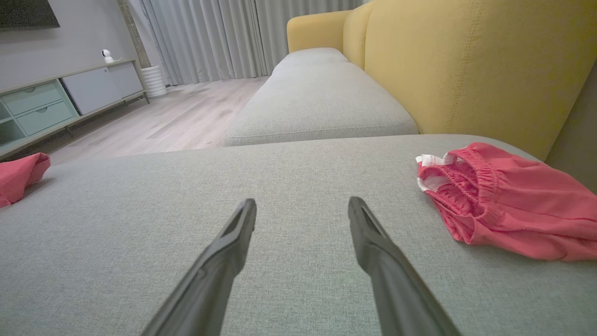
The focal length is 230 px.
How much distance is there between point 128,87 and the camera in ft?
8.05

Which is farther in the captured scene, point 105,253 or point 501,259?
point 105,253

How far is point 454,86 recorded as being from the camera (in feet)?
1.69

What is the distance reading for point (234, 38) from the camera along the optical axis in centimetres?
331.6

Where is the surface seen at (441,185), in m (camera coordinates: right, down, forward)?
(0.169, -0.001, 0.269)

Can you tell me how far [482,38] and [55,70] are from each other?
3.17 metres

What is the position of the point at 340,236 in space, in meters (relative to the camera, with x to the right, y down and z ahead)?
(0.042, 0.051, 0.235)

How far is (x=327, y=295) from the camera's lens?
191 millimetres

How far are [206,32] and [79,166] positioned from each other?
12.135 feet

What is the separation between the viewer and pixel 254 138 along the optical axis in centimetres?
62.2

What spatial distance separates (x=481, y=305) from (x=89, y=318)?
0.33 metres

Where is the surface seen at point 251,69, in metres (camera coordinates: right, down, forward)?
(-0.738, -1.816, 3.533)

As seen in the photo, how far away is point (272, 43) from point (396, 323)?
391.8 centimetres

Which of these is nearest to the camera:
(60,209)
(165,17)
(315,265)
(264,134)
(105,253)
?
(315,265)

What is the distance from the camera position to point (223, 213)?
0.28 meters

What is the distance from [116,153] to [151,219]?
1677 millimetres

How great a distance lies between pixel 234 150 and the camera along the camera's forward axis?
450 millimetres

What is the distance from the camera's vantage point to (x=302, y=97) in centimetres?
75.0

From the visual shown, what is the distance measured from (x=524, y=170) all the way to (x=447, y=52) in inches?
16.90

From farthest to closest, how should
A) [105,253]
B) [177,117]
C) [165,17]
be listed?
[165,17] → [177,117] → [105,253]

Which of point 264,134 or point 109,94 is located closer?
point 264,134

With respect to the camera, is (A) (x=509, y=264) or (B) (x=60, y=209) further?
(B) (x=60, y=209)

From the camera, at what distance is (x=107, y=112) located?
2657 millimetres
